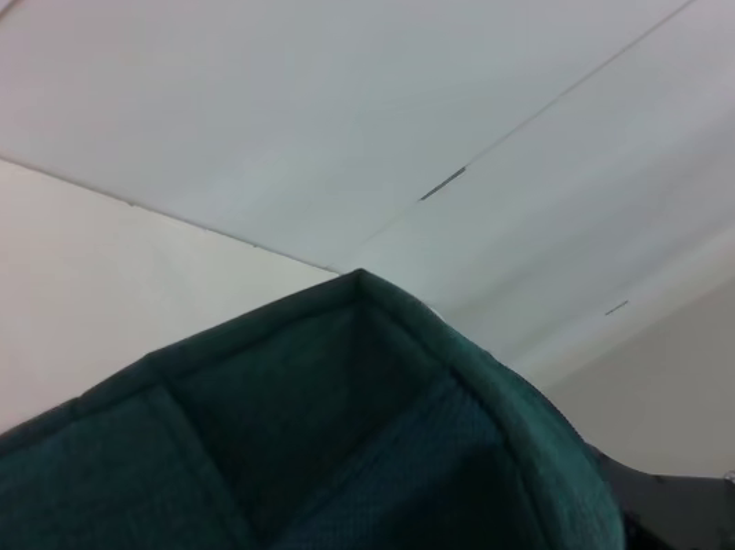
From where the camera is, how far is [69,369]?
0.365 m

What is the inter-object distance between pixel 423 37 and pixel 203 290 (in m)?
0.197

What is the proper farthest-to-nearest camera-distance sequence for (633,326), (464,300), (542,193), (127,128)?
1. (633,326)
2. (464,300)
3. (542,193)
4. (127,128)

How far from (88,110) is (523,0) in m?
0.255

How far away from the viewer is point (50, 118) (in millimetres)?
408

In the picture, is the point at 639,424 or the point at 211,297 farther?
the point at 639,424

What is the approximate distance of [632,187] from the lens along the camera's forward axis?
0.851 meters

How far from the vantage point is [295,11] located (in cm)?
42.0

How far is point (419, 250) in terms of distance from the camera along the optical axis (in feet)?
2.449

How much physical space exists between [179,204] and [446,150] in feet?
0.659

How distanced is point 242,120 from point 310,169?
0.085 metres

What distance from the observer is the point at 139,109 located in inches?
16.96

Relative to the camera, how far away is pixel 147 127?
44.5cm

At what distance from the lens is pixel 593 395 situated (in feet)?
5.144

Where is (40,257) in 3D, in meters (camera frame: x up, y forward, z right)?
(0.008, 0.395, -0.152)

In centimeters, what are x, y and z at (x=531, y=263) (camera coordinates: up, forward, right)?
(1.3, 91.4, 17.9)

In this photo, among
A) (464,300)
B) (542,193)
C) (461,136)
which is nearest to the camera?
(461,136)

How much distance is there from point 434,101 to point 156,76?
197 millimetres

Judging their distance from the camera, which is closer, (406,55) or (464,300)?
(406,55)

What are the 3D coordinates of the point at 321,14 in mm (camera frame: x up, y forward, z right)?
(132, 430, -23)

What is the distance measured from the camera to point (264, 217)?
0.579 m

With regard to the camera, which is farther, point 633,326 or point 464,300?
point 633,326

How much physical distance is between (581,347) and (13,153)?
45.18 inches
